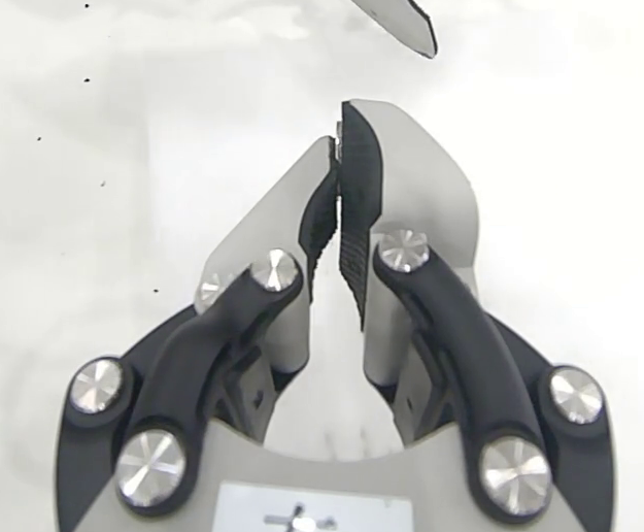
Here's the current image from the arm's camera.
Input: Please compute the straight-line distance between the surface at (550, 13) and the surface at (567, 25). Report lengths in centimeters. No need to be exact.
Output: 1cm
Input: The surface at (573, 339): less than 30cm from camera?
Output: Yes
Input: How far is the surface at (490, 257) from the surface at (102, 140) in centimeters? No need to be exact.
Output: 17cm
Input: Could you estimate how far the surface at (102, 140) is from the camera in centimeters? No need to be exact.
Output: 21cm
